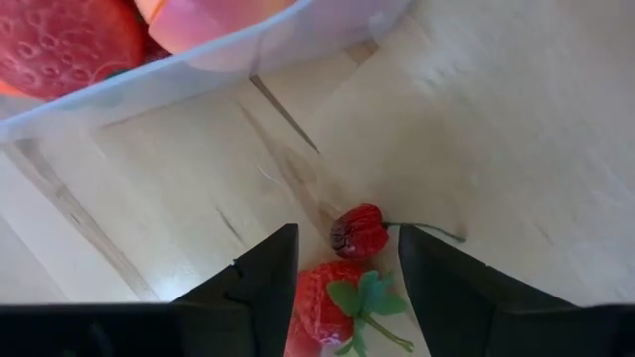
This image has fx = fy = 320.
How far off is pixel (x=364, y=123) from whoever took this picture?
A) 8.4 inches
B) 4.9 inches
B) 4.9 inches
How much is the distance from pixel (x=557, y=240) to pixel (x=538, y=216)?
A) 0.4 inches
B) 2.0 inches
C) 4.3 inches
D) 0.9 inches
A) 0.4 inches
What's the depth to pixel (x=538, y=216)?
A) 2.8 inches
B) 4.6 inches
B) 4.6 inches
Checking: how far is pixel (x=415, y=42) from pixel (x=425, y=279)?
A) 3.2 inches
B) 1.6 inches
A) 3.2 inches
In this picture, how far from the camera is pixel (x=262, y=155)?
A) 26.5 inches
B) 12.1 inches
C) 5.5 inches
C) 5.5 inches
